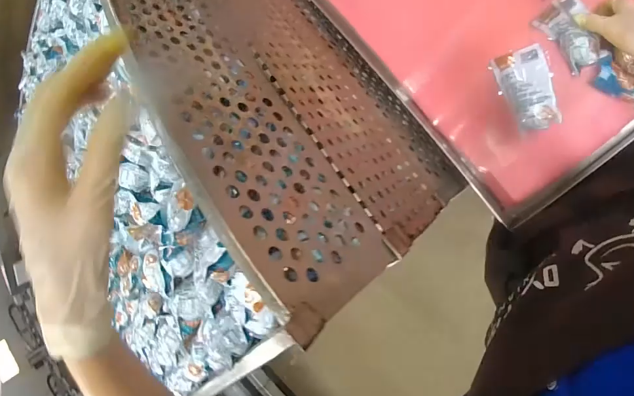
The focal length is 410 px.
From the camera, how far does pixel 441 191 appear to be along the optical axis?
56.0 centimetres

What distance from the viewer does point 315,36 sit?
23.87 inches

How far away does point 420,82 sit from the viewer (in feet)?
2.058

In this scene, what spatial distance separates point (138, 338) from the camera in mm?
611

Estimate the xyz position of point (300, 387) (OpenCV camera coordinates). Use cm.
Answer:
(-16.0, 116.0, 232.6)

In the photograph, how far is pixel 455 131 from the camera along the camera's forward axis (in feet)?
1.971

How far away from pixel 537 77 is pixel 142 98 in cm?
47.6

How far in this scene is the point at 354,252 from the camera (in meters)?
0.376

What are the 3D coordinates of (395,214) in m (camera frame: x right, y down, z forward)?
(0.090, 0.019, 0.457)

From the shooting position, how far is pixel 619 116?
0.475 metres

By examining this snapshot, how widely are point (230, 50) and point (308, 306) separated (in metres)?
0.308

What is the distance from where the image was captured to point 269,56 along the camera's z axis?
484 millimetres

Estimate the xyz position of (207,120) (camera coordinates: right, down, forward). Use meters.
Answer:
(-0.106, -0.071, 0.367)

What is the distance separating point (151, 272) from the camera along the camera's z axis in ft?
1.474
